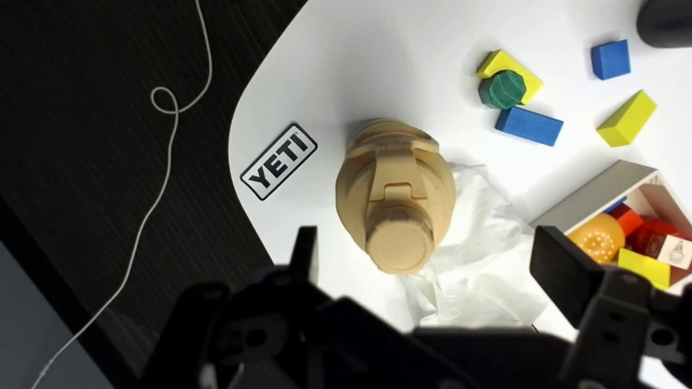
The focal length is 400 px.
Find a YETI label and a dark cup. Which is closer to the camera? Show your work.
YETI label: at (279, 160), depth ≈ 48.7 cm
Dark cup: at (671, 24), depth ≈ 38.6 cm
Comparison: 38.6 < 48.7
Closer: dark cup
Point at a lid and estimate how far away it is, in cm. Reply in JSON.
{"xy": [401, 246], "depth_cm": 22.0}
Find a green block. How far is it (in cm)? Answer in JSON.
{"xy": [503, 89], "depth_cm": 41.6}
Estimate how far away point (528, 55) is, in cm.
44.3
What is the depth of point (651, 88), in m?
0.447
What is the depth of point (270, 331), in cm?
11.6
